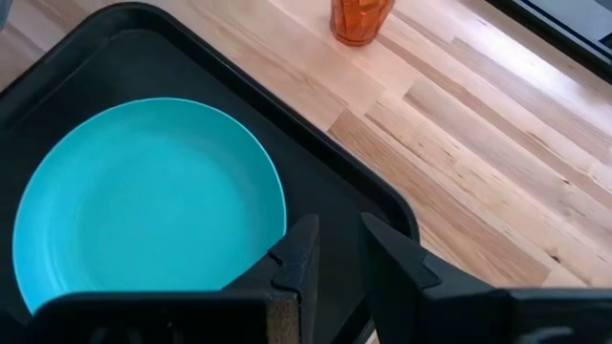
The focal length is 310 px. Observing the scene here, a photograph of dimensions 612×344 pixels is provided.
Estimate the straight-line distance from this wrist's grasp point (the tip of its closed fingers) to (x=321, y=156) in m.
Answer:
0.239

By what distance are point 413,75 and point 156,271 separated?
1.191 ft

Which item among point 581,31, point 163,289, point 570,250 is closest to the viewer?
point 163,289

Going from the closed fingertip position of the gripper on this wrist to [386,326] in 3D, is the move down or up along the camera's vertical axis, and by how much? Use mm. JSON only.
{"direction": "down", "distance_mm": 21}

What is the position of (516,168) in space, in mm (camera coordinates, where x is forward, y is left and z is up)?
(358, -238, 5)

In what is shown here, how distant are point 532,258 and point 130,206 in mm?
437

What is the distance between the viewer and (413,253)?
0.075 metres

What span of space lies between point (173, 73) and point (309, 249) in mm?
356

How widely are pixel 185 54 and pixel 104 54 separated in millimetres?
94

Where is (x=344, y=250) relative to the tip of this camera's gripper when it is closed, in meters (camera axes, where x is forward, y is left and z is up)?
(0.221, -0.024, -0.064)

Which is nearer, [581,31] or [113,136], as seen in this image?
[113,136]

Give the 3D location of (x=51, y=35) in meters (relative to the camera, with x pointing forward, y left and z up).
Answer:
(0.368, 0.312, 0.164)

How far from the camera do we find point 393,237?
0.279ft

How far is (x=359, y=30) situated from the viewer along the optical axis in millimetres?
353

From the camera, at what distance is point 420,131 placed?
0.363 meters

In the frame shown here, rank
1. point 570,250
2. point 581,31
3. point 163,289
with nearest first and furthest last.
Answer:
point 163,289 → point 570,250 → point 581,31

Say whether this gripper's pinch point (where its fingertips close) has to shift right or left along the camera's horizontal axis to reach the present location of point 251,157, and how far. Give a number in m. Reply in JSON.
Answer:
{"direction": "left", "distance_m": 0.073}

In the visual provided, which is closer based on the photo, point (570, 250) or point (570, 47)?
point (570, 250)

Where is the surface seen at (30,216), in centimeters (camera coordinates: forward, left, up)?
(29.2, 26.7, -4.1)

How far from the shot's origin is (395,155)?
356 mm

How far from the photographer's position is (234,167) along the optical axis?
0.331m

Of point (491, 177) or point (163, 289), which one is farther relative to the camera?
point (491, 177)

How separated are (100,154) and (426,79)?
37.6 cm

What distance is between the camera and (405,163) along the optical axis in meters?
0.355

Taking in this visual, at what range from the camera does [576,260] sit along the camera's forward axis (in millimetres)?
340

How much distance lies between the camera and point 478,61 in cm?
38.4

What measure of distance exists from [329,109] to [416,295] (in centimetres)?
31.8
